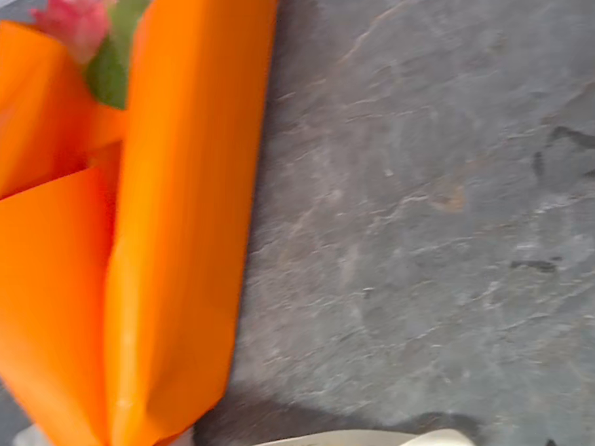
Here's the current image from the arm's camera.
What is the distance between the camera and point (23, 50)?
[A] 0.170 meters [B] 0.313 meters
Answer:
[B]
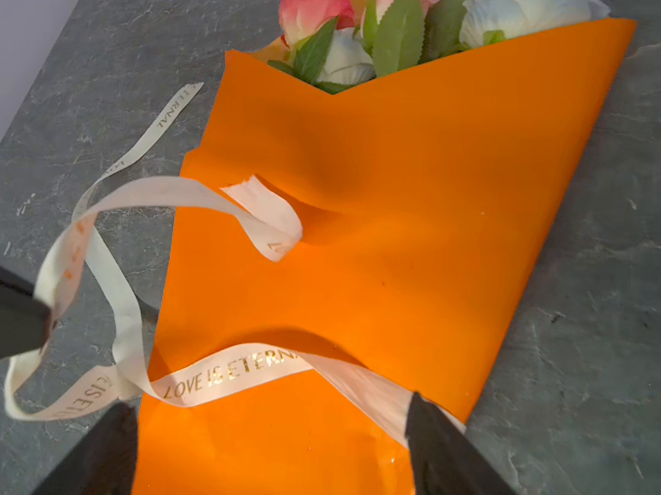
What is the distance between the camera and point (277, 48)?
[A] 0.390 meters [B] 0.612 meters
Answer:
[A]
